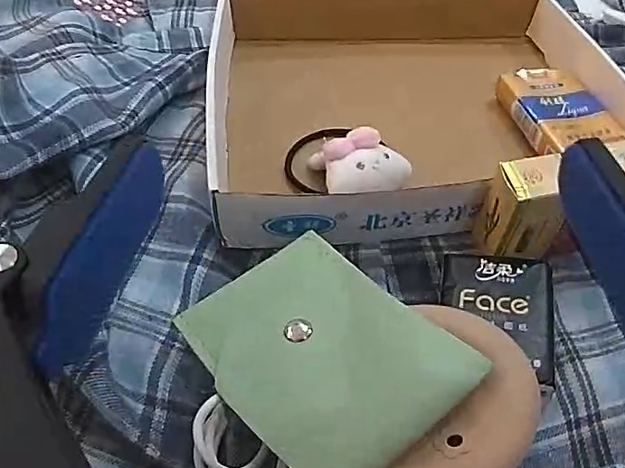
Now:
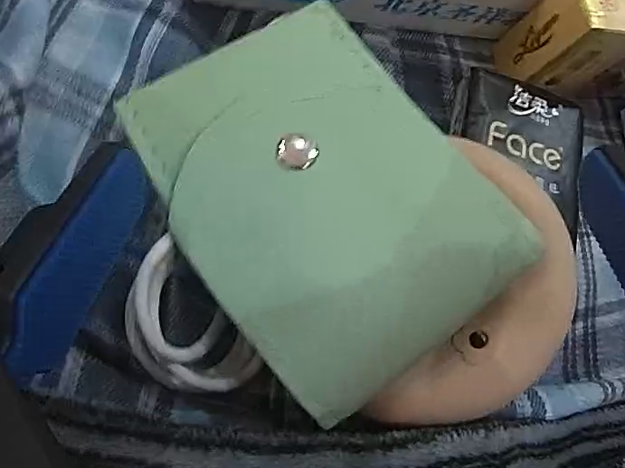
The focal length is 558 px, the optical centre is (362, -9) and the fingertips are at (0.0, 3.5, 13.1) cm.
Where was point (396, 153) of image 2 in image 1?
[369, 321]
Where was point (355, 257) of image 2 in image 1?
[346, 391]
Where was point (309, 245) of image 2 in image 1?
[313, 388]
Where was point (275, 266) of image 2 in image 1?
[291, 404]
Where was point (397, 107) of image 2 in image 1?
[369, 291]
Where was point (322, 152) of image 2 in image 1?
[316, 328]
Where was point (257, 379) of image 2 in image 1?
out of view
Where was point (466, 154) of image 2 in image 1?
[425, 314]
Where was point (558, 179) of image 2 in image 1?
[526, 320]
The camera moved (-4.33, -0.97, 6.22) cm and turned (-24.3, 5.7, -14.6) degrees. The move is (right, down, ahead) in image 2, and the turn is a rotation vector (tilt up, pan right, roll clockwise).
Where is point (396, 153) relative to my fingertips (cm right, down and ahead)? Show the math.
Same point in image 1: (369, 321)
Lens distortion: too large to triangulate
Depth by eye ≈ 13.4 cm
Right of the camera = (x - centre x) × depth / focal length = (396 - 362) × 13.4 / 558 = 0.8 cm
Down from the camera = (y - centre y) × depth / focal length = (153 - (-9)) × 13.4 / 558 = 3.9 cm
Offset = (right, down, depth) - fingertips = (0.8, 3.9, 13.4) - (0.0, 3.5, 13.1) = (0.8, 0.4, 0.3) cm
Between the fingers? yes
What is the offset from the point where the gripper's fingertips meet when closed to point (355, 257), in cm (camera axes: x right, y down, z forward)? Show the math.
Same point in image 1: (346, 391)
Lens distortion: too large to triangulate
Depth by eye ≈ 11.4 cm
Right of the camera ≈ -0.1 cm
Down from the camera ≈ 5.9 cm
Offset = (right, down, depth) - fingertips = (-0.1, 5.9, 11.4) - (0.0, 3.5, 13.1) = (-0.1, 2.4, -1.7) cm
Between the fingers? no
